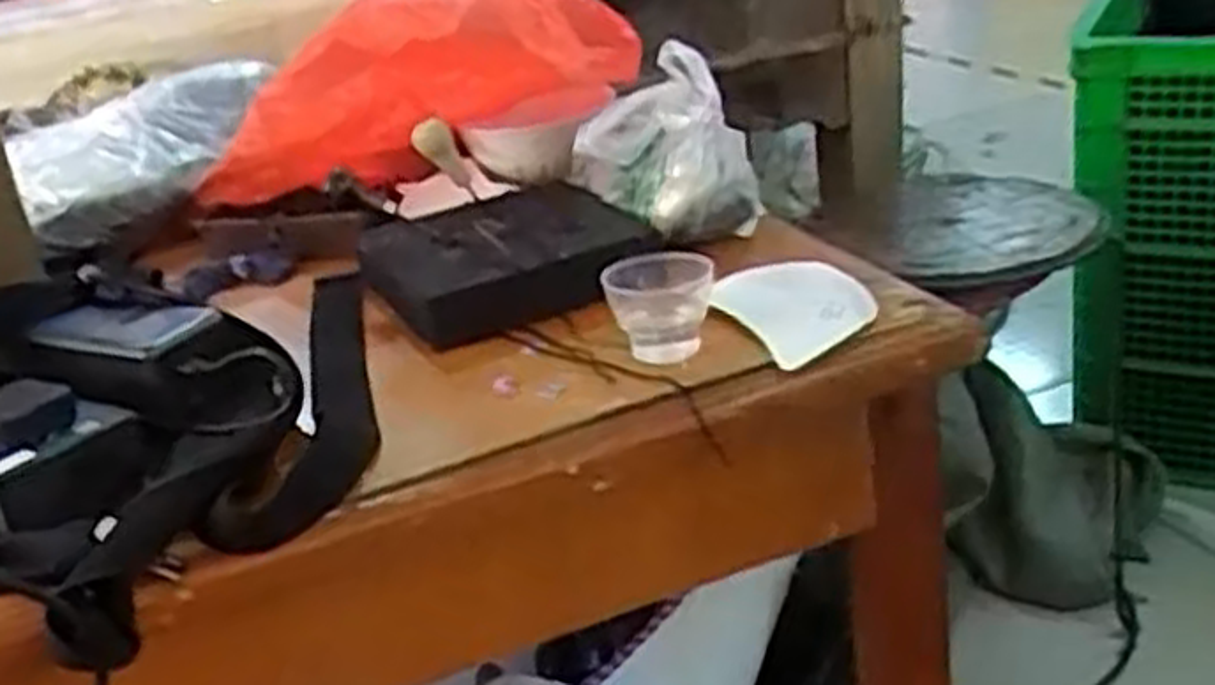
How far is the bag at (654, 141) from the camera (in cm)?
79.0
